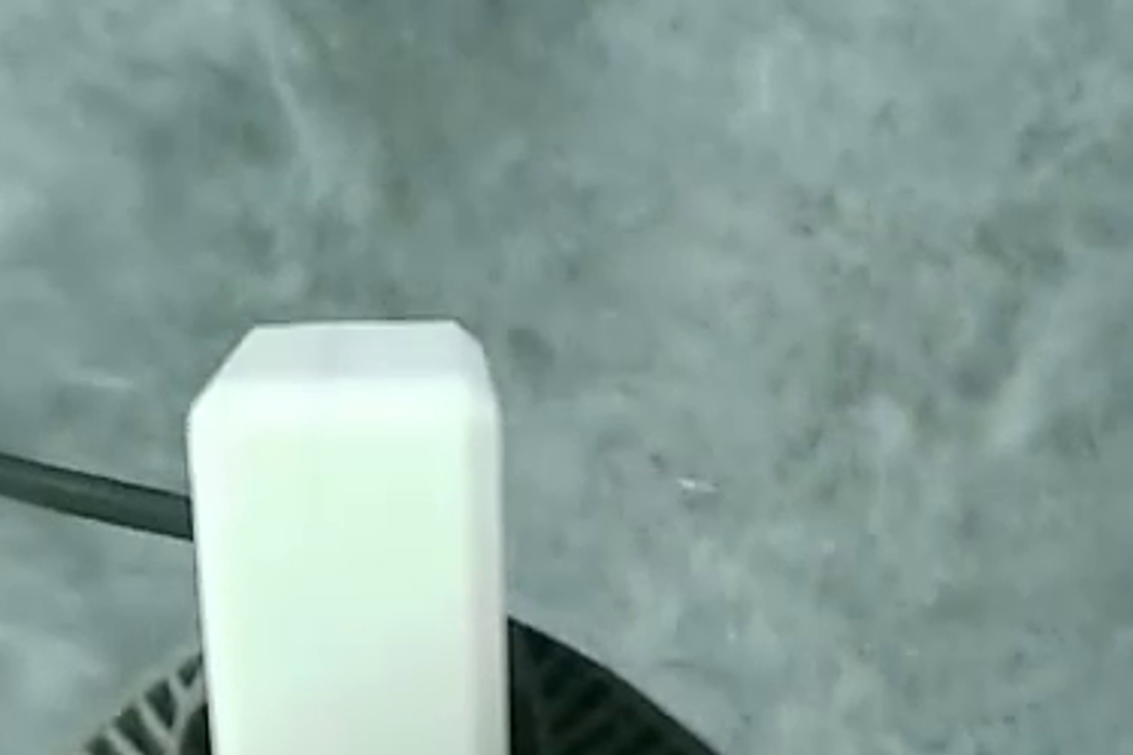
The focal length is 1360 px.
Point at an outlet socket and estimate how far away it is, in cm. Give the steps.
Pixel: (348, 517)
Opposite edges: (206, 686), (505, 678)
Span in pixels = sqrt((505 - 206)**2 + (686 - 678)**2) = 299 px
Actual span ~ 2.2 cm
Depth = focal length * actual span / span in pixels = 1360 * 2.2 / 299 = 10.0 cm
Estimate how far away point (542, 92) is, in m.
0.17
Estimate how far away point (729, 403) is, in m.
0.18
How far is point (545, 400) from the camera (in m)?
0.18
